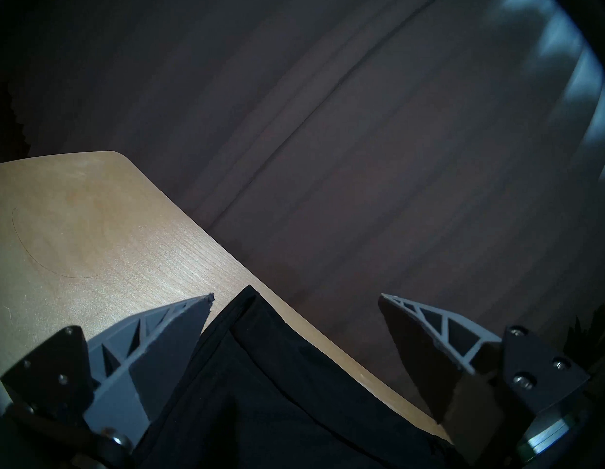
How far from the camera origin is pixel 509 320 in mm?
916

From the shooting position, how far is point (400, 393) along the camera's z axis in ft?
3.564

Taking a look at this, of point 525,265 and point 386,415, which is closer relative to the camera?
point 386,415

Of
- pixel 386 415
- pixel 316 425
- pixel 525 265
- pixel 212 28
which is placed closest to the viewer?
pixel 316 425

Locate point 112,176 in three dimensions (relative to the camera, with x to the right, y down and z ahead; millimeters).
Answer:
(-230, -71, 256)

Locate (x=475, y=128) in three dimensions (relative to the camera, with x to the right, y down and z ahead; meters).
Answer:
(0.606, -0.370, 0.743)

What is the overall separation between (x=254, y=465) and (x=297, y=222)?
2.485ft

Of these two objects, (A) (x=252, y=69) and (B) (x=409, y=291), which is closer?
(A) (x=252, y=69)

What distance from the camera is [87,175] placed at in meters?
0.221

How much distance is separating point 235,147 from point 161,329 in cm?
81.6

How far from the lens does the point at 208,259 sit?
0.298 m

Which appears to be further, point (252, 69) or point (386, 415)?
point (252, 69)

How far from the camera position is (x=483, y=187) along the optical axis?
79.2 centimetres

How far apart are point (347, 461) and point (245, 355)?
156mm

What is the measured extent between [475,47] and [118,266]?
44.75 inches

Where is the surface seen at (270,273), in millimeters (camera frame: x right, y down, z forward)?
(-126, 155, 943)

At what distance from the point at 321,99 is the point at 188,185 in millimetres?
557

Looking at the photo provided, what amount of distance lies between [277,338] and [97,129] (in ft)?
3.582

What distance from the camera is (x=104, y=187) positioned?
0.235 metres

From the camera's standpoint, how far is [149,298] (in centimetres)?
19.5

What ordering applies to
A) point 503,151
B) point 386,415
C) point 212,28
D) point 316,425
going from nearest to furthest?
point 316,425 < point 386,415 < point 212,28 < point 503,151

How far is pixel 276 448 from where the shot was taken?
0.173 meters

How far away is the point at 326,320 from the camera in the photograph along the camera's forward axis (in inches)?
39.07
